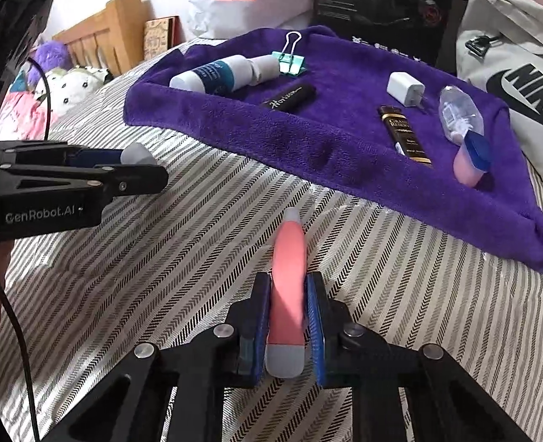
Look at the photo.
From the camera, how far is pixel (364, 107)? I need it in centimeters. 20.9
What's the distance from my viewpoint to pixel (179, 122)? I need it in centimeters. 19.6
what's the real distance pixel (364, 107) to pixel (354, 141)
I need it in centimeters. 10.7
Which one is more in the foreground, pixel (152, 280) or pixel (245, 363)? pixel (245, 363)
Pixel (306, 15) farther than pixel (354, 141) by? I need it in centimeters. 19.4
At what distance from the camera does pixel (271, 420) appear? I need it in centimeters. 8.6
